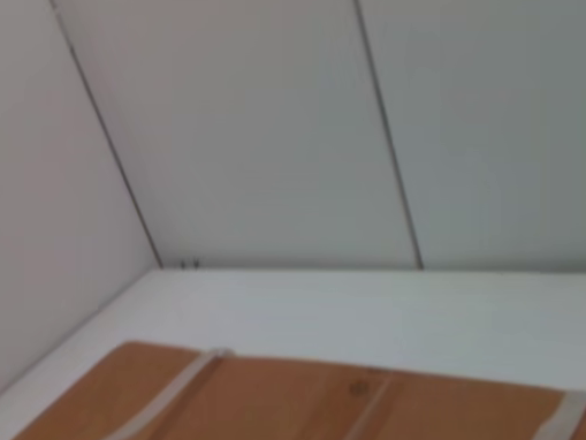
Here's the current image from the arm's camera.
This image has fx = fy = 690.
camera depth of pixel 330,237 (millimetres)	765
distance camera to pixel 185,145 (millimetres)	814
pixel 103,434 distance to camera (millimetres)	616
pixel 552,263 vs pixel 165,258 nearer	pixel 552,263
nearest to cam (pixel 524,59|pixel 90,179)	pixel 524,59
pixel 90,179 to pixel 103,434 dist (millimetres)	349
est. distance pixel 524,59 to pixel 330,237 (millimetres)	294
